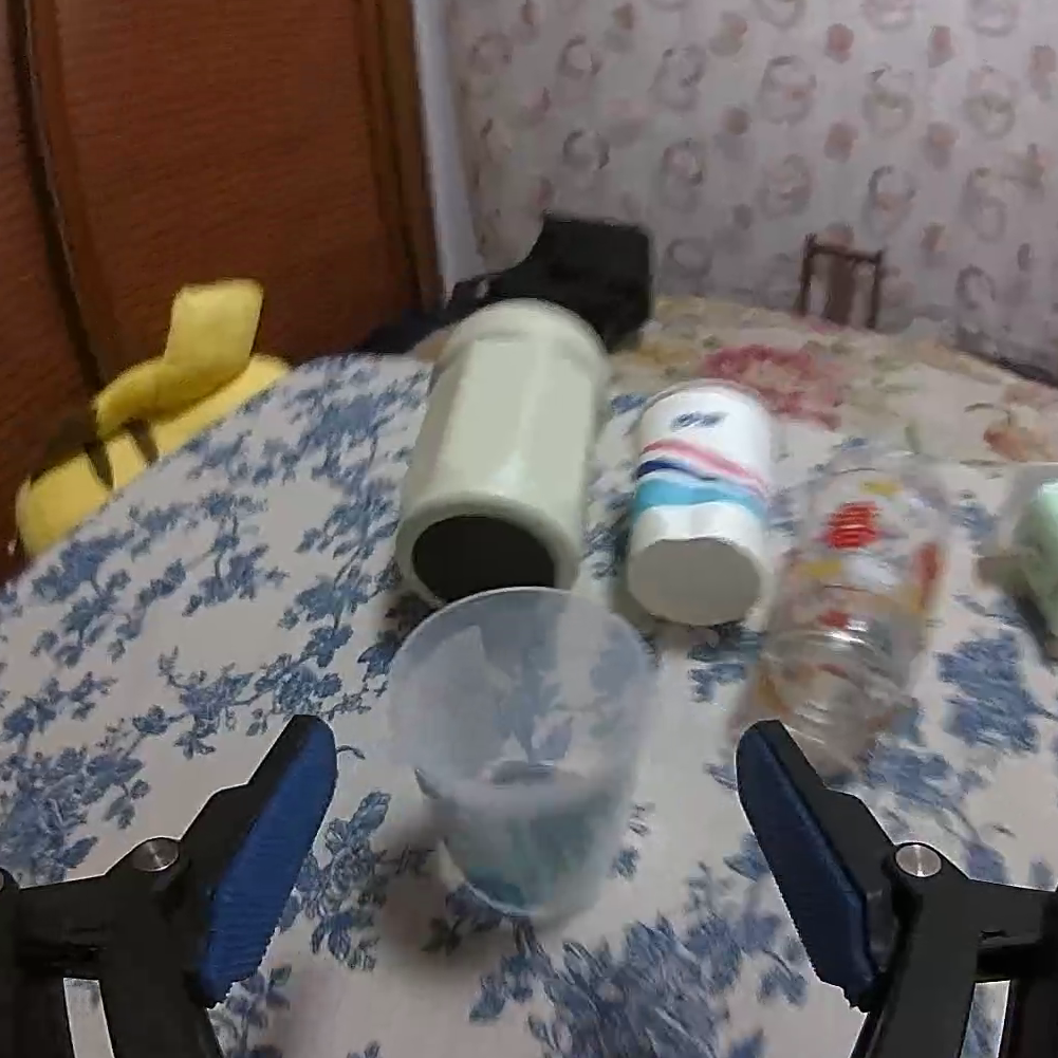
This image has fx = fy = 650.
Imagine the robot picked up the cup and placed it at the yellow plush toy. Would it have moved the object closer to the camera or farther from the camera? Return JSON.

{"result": "farther"}

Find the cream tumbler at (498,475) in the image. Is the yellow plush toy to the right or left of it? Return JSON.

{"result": "left"}

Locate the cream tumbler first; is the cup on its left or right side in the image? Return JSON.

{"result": "right"}

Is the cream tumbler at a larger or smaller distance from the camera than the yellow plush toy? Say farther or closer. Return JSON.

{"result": "closer"}

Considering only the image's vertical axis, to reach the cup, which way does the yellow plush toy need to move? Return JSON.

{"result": "down"}

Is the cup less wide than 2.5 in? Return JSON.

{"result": true}

